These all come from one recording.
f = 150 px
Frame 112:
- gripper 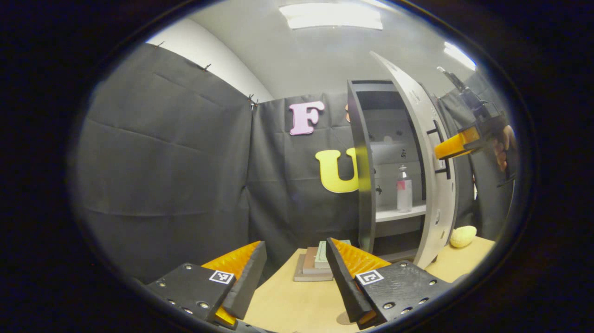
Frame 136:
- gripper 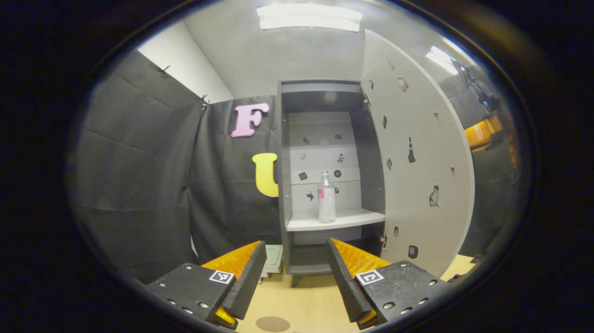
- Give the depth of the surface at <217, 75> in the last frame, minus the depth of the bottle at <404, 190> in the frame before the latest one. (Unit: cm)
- 128.0 centimetres
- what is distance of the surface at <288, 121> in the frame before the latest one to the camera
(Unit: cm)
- Approximately 110.3 centimetres
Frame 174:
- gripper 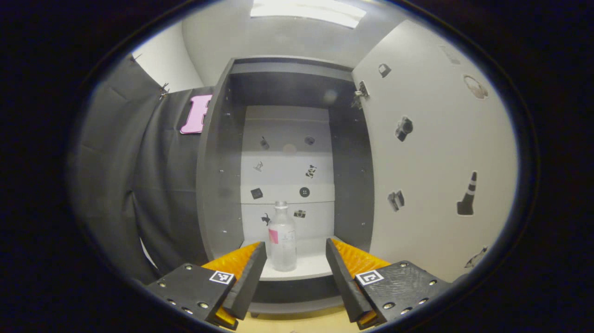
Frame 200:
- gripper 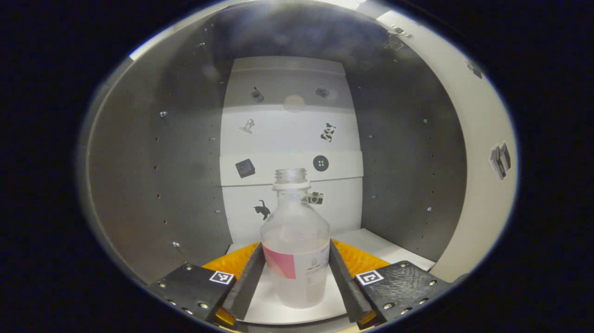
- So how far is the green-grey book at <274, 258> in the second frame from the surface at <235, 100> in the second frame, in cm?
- Approximately 135.0 centimetres
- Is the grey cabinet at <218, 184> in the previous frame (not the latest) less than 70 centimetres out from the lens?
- Yes
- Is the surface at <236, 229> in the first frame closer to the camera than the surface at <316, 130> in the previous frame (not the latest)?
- No
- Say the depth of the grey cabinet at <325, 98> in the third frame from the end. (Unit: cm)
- Approximately 62.0 centimetres
